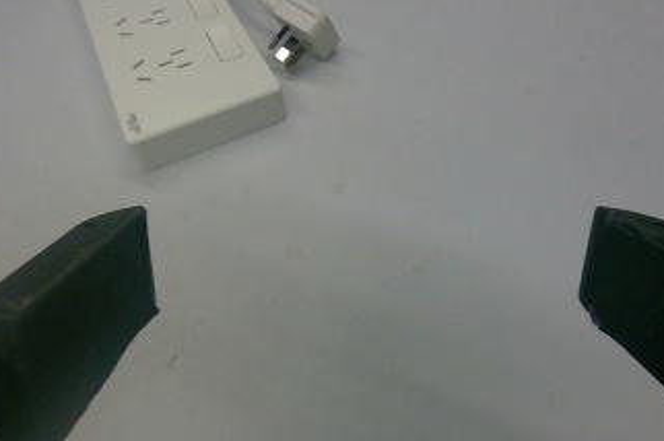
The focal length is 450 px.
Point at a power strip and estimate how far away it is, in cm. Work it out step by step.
Position in the image: (194, 87)
Edges: (99, 61), (236, 16)
Size in pixels = √((236 − 99)² + (61 − 16)²) = 144 px
True size ≈ 8.4 cm
Depth = focal length × true size / size in pixels = 450 × 8.4 / 144 = 26.2 cm
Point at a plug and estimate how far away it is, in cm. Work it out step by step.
Position in the image: (306, 34)
Edges: (275, 10), (324, 59)
Size in pixels = √((324 − 275)² + (59 − 10)²) = 69 px
True size ≈ 4.1 cm
Depth = focal length × true size / size in pixels = 450 × 4.1 / 69 = 26.7 cm
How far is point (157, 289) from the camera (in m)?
0.205
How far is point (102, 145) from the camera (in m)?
0.254
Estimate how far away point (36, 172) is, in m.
0.244
